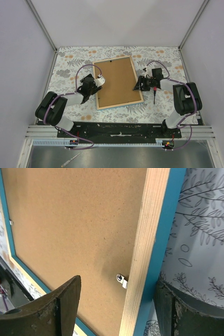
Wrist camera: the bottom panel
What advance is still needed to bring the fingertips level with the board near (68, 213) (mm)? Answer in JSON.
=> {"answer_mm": 89}
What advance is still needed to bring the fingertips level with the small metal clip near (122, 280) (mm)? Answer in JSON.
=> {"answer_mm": 9}
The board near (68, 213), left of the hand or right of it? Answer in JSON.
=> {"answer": "left"}
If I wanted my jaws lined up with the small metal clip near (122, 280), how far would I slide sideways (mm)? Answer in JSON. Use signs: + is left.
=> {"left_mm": -7}
